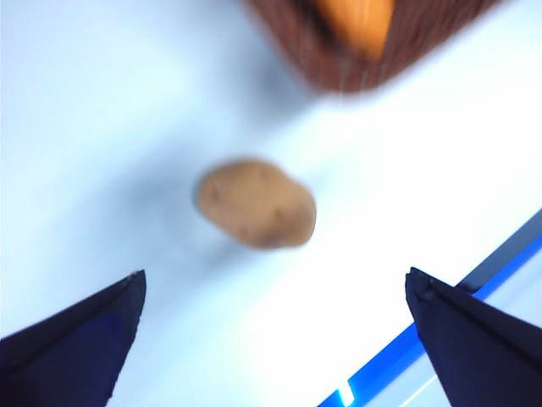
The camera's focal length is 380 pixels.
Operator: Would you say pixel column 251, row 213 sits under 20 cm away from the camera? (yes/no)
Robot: no
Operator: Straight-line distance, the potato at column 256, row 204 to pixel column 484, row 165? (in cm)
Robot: around 21.3 cm
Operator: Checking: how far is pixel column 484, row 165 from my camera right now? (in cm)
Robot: around 33.8 cm
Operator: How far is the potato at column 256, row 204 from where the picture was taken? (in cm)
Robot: around 26.0 cm
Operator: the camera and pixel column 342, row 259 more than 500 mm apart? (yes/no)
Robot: no
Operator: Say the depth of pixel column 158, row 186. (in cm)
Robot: around 32.8 cm
